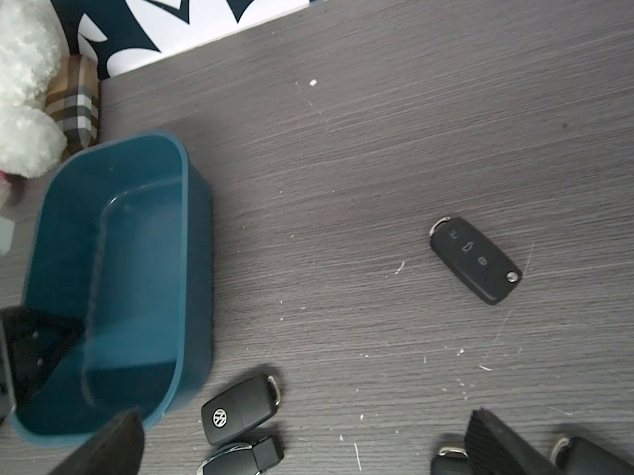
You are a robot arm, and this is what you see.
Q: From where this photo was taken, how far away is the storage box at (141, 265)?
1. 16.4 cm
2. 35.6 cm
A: 2
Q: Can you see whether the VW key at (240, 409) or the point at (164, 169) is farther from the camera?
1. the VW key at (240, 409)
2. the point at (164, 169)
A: 2
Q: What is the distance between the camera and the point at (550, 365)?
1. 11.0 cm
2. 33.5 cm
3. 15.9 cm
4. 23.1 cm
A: 4
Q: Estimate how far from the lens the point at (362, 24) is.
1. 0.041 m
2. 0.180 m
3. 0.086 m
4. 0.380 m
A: 4
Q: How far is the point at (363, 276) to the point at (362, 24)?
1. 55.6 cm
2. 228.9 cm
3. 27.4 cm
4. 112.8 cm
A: 3
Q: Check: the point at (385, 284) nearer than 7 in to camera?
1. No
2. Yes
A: 1
